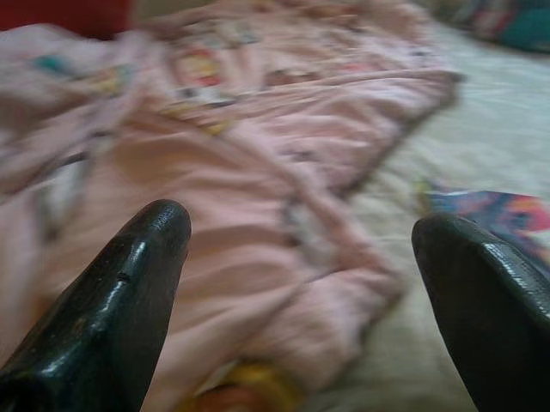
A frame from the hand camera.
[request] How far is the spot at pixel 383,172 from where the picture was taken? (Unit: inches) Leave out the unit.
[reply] 17
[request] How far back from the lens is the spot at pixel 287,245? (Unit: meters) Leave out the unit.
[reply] 0.23
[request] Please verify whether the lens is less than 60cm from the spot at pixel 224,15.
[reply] No.
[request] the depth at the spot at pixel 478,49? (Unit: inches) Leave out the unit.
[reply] 38
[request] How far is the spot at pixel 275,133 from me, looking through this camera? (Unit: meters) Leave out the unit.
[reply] 0.39
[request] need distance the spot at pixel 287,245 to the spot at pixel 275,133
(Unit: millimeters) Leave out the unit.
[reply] 195
